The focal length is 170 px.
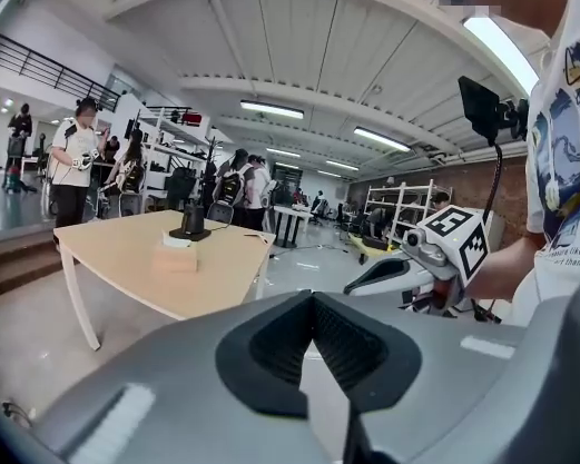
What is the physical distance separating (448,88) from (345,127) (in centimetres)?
236.7

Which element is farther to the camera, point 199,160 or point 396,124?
point 199,160

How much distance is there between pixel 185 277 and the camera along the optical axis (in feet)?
1.855

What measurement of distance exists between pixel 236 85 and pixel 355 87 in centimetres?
195.6

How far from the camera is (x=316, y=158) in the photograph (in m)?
4.935

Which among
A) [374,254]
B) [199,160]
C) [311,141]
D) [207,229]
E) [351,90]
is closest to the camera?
[207,229]

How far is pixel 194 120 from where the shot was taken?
5898 millimetres

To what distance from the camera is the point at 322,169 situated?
16.974 feet

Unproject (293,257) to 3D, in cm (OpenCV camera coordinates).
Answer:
(5.6, 46.2, 302.2)

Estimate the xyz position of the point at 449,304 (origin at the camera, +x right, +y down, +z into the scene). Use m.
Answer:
(0.183, 0.093, 0.143)

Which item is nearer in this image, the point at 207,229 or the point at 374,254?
the point at 207,229

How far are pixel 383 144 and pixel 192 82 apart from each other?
4.465 metres

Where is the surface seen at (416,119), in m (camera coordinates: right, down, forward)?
(2.155, -1.908, 2.008)

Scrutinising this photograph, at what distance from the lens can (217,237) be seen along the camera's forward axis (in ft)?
3.370

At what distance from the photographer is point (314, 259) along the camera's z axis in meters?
3.103

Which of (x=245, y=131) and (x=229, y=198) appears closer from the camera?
(x=229, y=198)

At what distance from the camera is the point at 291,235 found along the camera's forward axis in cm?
412.4

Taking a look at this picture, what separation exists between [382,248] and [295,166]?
4.509 metres

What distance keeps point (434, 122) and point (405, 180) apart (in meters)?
2.217

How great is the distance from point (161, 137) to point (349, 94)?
309.2cm

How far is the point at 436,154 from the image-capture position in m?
2.498

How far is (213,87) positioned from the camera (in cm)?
223.2

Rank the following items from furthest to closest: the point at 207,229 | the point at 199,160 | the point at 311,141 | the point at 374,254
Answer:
the point at 311,141 → the point at 199,160 → the point at 374,254 → the point at 207,229
